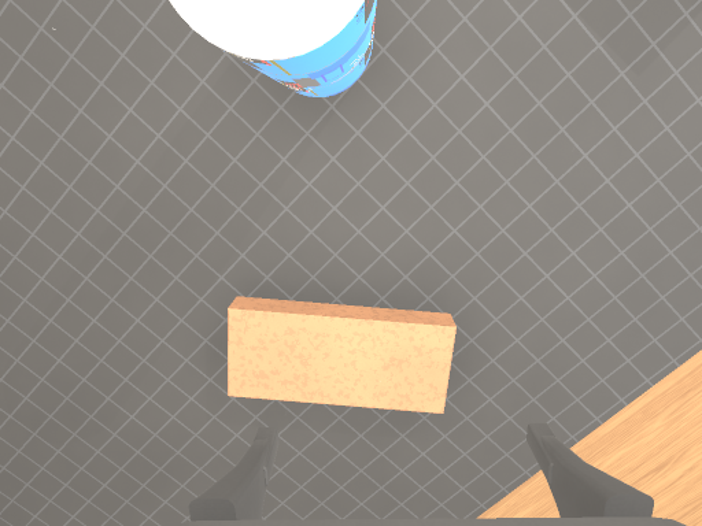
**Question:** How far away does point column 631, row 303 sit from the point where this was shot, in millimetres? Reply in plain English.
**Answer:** The range from the camera to point column 631, row 303 is 260 mm.

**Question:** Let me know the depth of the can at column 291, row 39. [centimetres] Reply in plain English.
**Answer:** The range from the camera to the can at column 291, row 39 is 10.5 cm.

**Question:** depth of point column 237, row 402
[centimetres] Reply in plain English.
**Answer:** The distance between the lens and point column 237, row 402 is 28.5 cm.

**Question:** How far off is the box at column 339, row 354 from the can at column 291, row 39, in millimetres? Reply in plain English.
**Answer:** A straight line from the can at column 291, row 39 to the box at column 339, row 354 would be 178 mm long.

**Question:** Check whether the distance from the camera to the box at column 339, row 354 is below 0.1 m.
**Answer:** no

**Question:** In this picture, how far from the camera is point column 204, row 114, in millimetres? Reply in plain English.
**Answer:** The distance from the camera to point column 204, row 114 is 238 mm.

